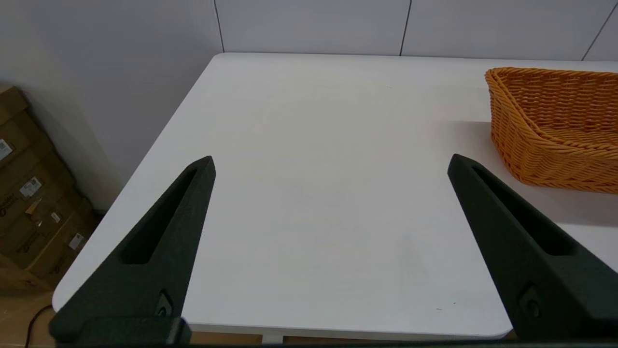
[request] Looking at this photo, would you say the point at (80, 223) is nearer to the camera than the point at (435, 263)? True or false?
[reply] False
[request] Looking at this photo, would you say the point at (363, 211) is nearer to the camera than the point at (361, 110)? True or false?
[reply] True
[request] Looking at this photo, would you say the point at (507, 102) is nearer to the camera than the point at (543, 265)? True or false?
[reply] False
